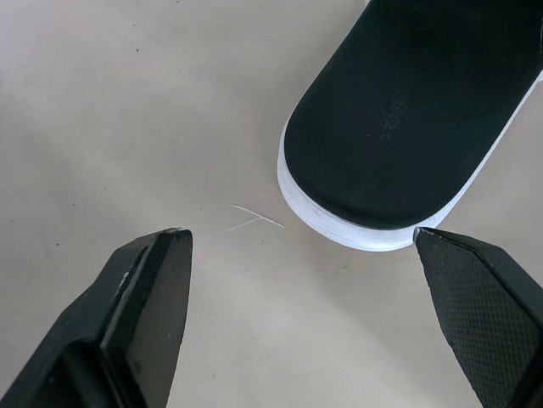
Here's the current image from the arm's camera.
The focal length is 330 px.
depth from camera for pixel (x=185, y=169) Approx. 6.1 in.
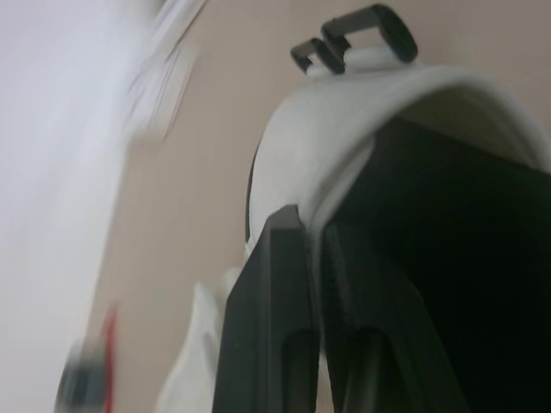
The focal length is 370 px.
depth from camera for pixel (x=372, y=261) Approx. 2.7 in.
